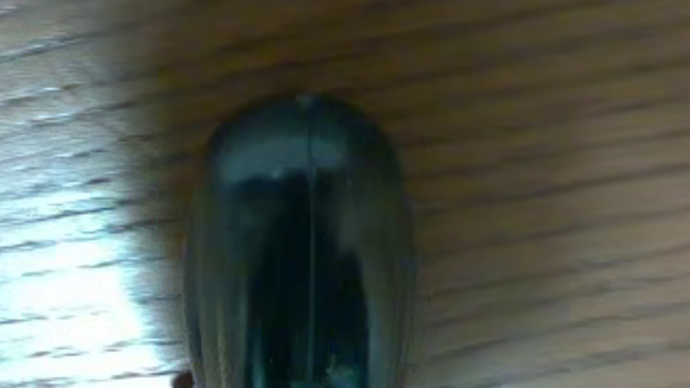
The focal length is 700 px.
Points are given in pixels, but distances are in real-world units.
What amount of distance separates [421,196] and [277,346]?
0.98 inches

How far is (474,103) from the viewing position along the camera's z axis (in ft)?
0.249

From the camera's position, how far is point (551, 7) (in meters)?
0.072

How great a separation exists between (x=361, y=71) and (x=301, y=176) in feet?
0.049

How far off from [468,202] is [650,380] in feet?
0.117

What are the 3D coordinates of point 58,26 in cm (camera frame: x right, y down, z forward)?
(-3.0, -1.7, 7.1)

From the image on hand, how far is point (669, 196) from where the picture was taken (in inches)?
3.19

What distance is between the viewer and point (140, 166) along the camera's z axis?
77 mm

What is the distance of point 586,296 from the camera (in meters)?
0.086

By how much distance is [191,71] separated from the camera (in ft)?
0.241

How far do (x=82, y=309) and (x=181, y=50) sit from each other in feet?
0.115

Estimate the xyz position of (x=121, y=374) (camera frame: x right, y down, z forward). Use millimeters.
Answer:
(-29, 24, 88)

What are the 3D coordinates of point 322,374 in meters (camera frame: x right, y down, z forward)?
(-0.002, 0.018, 0.067)

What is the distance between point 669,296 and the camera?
8.6 cm

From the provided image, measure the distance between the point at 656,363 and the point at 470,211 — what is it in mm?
33

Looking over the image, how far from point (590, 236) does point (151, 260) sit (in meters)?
0.051

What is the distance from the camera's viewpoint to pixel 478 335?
8.7 cm

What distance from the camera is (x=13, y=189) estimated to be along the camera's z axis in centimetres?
7.8
